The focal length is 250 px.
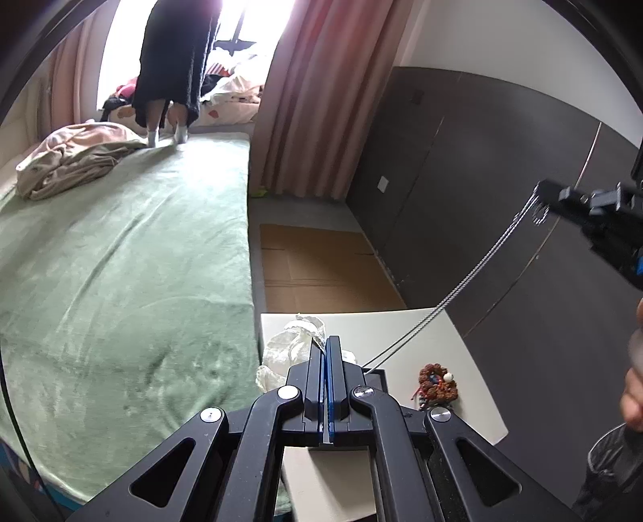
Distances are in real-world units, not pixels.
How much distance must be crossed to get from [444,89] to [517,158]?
0.586 m

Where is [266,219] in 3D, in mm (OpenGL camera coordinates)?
(-349, 371, -1468)

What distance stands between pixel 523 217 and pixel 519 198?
7.2 cm

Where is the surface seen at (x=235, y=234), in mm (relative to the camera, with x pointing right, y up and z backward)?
(-216, 110, -578)

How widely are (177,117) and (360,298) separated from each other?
1.397 m

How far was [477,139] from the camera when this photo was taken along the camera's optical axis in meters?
0.754

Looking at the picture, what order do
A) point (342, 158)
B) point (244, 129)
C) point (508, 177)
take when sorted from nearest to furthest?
point (508, 177)
point (244, 129)
point (342, 158)

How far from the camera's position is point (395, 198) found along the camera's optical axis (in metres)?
1.316

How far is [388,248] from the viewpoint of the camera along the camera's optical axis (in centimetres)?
139.6

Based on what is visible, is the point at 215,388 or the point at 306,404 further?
the point at 215,388

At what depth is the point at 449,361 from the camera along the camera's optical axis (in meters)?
0.452

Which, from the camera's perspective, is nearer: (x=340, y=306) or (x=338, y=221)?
(x=340, y=306)

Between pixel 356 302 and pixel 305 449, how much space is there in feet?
2.969

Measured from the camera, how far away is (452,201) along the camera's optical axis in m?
0.931

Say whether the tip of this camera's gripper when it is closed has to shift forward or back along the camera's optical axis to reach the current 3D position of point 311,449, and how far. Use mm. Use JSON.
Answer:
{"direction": "forward", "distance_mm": 144}

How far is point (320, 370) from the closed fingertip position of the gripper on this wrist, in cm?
3.1

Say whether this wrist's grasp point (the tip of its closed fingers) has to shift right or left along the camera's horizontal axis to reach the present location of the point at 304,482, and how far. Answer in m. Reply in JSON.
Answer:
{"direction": "left", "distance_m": 0.024}

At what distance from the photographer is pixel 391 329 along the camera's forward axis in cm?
48.4

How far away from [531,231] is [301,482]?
2.935 feet

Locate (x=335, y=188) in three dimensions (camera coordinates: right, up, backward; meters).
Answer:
(0.093, 0.678, -1.755)

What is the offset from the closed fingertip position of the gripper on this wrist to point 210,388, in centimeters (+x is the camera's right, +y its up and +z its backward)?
(-15.9, -12.0, -16.9)

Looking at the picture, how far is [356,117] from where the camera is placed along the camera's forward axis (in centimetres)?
137.8

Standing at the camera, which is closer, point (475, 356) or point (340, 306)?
point (475, 356)

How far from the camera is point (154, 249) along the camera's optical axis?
458 mm

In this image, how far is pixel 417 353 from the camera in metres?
0.454

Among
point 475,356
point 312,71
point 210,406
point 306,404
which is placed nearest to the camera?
point 306,404

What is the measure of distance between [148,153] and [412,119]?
141.7 centimetres
